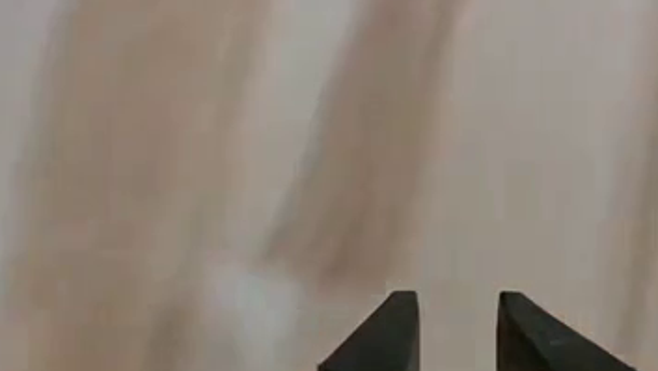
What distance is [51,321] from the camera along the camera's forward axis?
140mm

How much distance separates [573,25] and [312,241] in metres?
0.083

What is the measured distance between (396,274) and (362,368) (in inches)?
2.60

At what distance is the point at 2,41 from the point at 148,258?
2.29 inches

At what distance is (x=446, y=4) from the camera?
0.483 ft

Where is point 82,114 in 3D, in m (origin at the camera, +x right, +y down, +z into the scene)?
(-0.054, -0.015, 0.145)

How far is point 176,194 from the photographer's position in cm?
14.3

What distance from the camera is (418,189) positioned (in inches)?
5.57

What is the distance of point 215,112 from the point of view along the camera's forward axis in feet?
0.475

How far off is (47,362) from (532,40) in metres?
0.133

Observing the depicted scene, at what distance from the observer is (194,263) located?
0.140 meters

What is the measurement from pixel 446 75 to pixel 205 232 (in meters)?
0.067

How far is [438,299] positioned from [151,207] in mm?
68

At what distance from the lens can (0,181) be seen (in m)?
0.144

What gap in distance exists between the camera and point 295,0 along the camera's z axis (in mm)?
148

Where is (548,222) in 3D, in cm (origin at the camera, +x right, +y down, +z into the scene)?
(5.3, 0.9, 14.0)

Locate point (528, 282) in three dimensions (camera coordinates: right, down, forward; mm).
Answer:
(47, 23, 138)

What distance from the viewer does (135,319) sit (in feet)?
0.456
